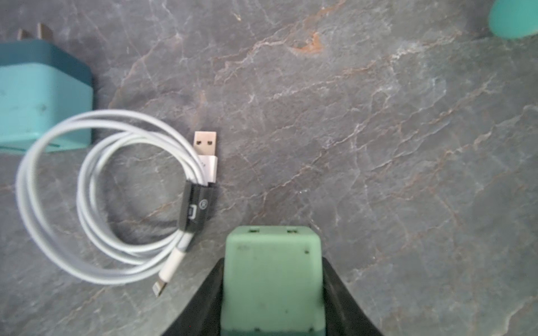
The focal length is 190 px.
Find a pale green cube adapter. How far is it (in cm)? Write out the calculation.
Pixel: (273, 271)
Endpoints: (223, 281), (322, 281)
Span in pixels = 322 - 223 = 99 px
Physical span ≈ 3.8 cm
Distance = focal length · physical span / span in pixels = 190 · 3.8 / 99 = 7.3 cm
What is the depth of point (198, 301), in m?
0.066
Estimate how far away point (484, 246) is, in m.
0.101
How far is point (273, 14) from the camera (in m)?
0.117
